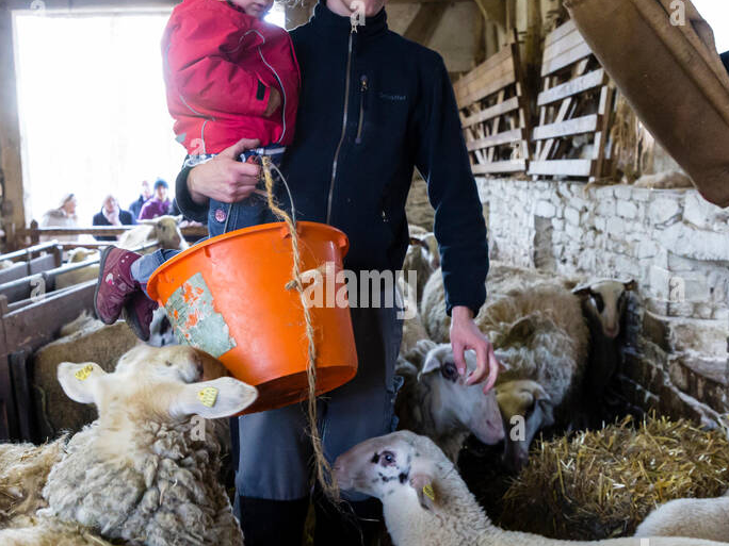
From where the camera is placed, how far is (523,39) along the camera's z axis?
29.9 feet

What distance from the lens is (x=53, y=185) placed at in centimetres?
3238

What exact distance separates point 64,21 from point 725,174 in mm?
33928

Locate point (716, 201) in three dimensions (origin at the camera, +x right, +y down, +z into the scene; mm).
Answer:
(1422, -282, 3340)

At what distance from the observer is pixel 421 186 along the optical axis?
46.9 feet

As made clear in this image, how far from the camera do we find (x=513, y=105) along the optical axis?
915 cm

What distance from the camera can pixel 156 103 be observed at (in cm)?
3491

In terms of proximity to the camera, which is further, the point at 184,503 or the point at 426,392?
the point at 426,392

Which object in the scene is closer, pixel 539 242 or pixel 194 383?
pixel 194 383

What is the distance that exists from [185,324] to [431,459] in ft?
4.09

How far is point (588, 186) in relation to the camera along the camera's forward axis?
641 centimetres

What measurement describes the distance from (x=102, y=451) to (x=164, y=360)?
0.85ft

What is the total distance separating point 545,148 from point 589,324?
300cm

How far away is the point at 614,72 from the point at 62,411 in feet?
10.8

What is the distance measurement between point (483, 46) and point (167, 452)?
1191cm

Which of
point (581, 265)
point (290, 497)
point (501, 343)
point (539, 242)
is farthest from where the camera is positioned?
point (539, 242)

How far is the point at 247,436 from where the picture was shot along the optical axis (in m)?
2.30

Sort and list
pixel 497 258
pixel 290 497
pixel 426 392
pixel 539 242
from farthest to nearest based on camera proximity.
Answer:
pixel 497 258 → pixel 539 242 → pixel 426 392 → pixel 290 497

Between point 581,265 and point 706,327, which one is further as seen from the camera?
point 581,265

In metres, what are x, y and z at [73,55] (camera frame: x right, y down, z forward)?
(-12.24, -9.05, 35.09)

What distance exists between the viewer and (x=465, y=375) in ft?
8.62

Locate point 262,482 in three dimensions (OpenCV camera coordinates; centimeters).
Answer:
(-29, 60, 228)

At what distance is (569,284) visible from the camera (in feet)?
18.8
